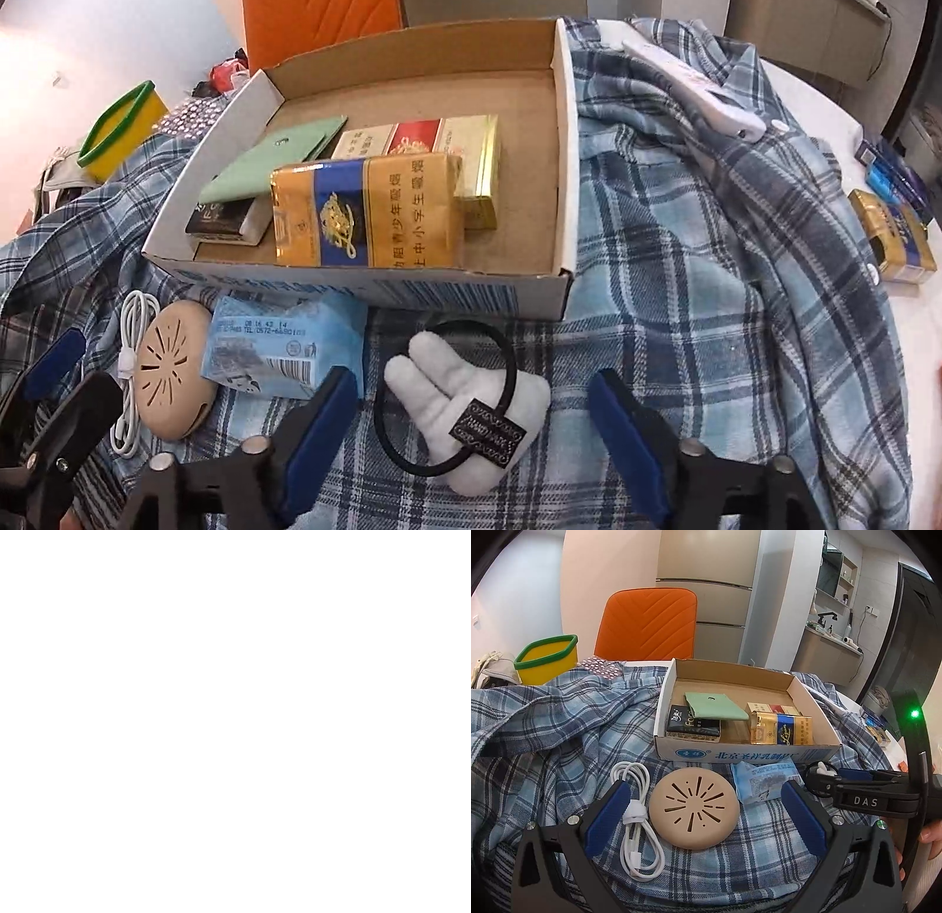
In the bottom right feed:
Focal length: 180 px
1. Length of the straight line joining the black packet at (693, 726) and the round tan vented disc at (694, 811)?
Just about 3.9 in.
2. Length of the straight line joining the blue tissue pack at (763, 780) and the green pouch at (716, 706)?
Just about 4.6 in.
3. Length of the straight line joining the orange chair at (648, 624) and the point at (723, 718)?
Just about 18.8 in.
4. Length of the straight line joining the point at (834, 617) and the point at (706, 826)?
Just about 75.2 in.
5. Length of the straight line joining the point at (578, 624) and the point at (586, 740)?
Just about 63.9 in.
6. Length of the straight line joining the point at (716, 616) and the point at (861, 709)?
Just about 33.4 in.
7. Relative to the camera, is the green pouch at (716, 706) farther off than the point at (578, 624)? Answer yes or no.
No.
